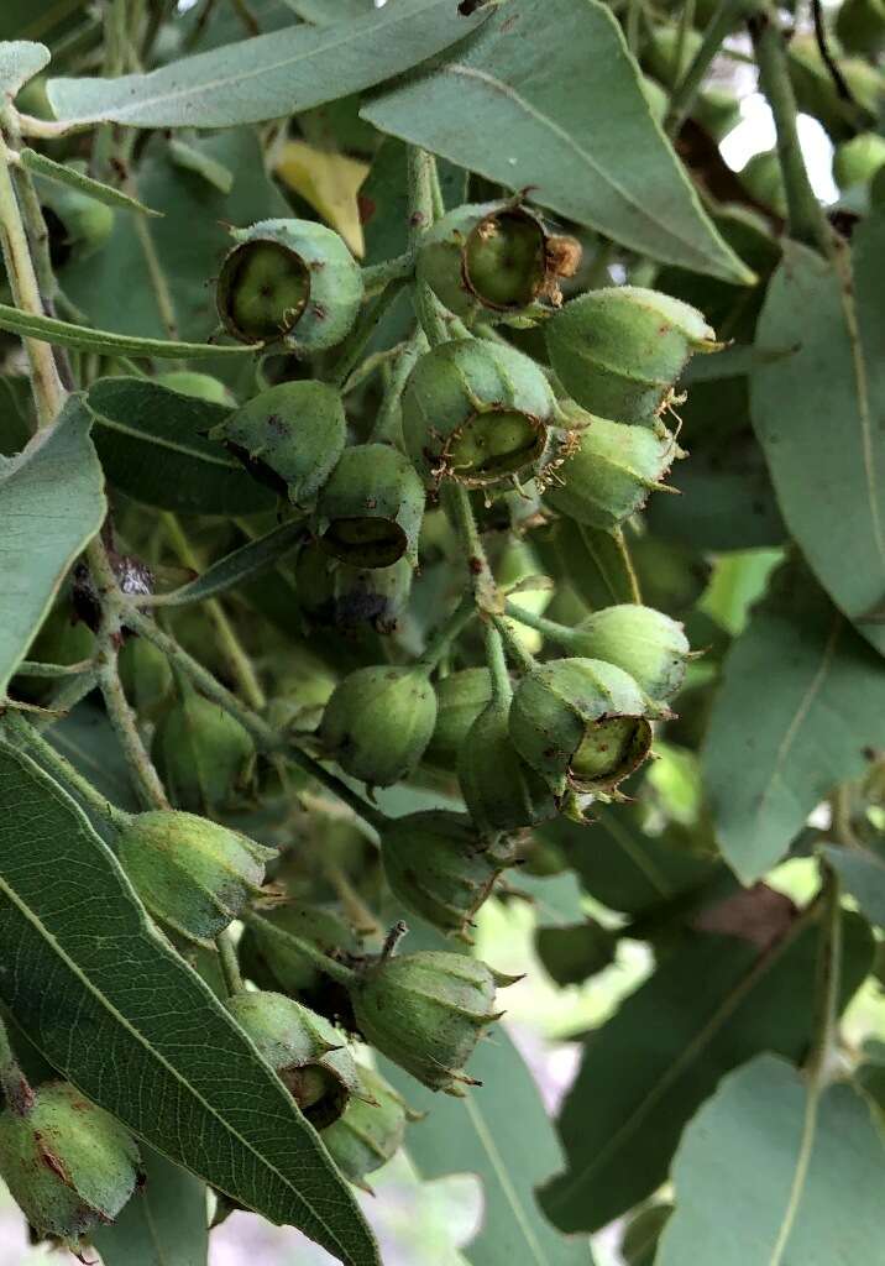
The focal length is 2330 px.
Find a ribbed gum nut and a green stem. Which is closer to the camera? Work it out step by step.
Ribbed gum nut: at (624, 350), depth ≈ 24.8 cm
Green stem: at (787, 134), depth ≈ 32.9 cm
Compare the depths: 24.8 < 32.9
Closer to the camera: ribbed gum nut
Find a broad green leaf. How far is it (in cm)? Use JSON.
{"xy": [682, 1058], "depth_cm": 37.4}
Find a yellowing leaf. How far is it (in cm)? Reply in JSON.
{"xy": [326, 187], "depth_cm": 31.3}
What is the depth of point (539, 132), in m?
0.250
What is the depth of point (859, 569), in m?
0.313
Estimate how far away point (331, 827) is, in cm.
33.9
